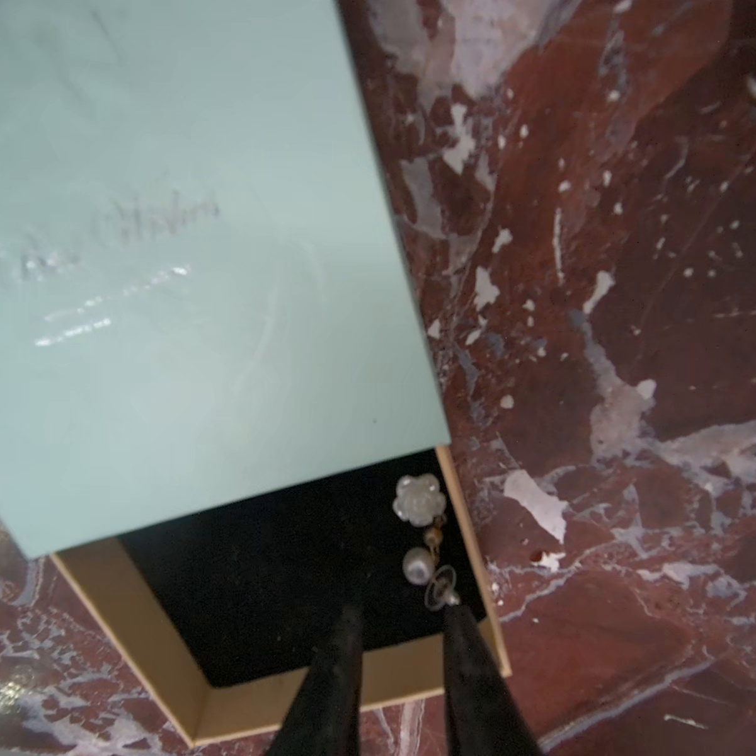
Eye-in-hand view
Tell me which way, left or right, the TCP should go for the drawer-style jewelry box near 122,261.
Left.
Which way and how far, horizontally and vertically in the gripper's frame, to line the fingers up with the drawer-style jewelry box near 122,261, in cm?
Left 4.6 centimetres, up 7.3 centimetres.
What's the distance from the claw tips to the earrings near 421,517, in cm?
Around 2.2 centimetres.
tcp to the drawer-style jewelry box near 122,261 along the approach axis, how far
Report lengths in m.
Around 0.007 metres.
